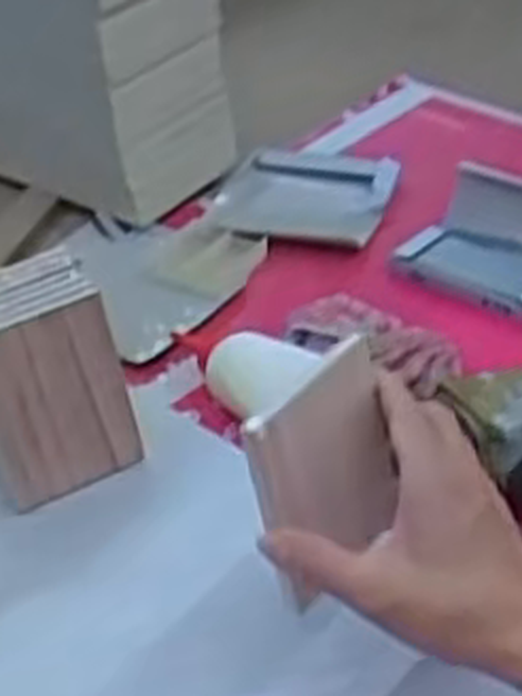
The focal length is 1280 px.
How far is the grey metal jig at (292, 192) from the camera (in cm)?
104.8
